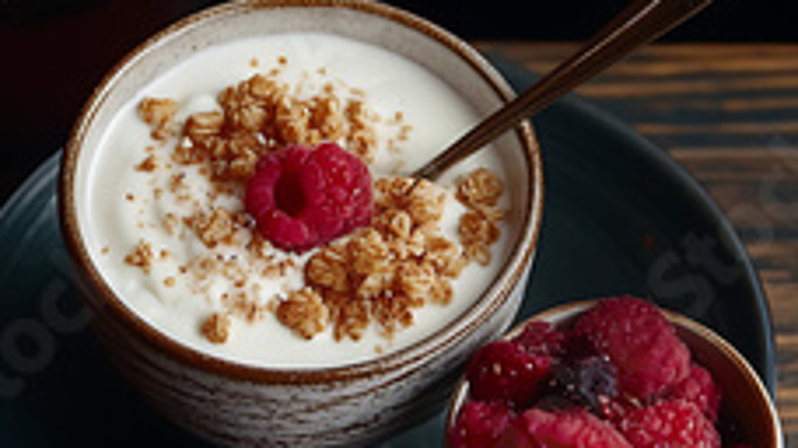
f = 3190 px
Prompt: I want to know how far the metal spoon near column 607, row 47 is from the ceramic bowl of yogurt near column 327, row 295. (in cm) Just the number.
Response: 7.1

